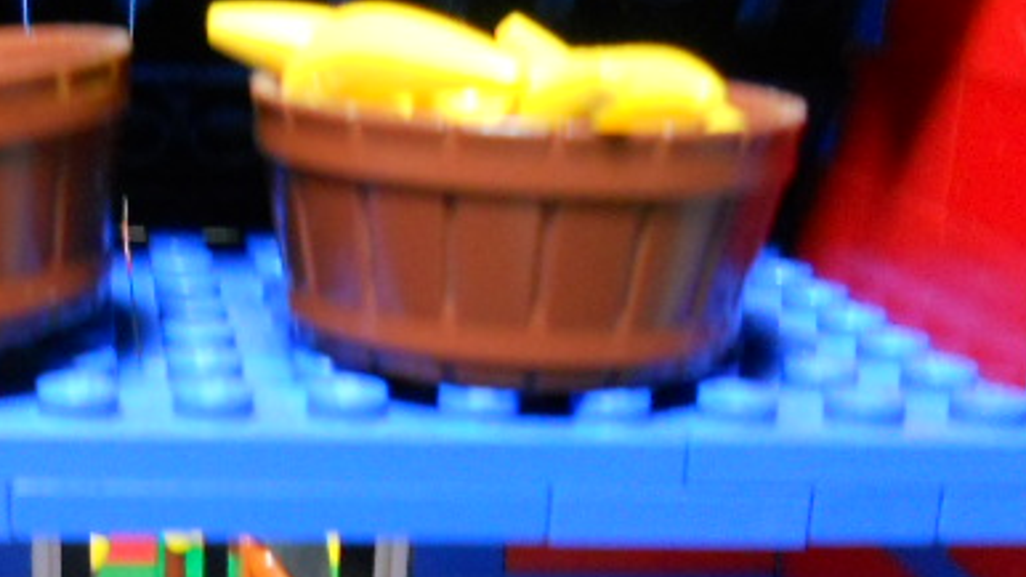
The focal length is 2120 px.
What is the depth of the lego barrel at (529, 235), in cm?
14.1
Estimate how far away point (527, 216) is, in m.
0.132
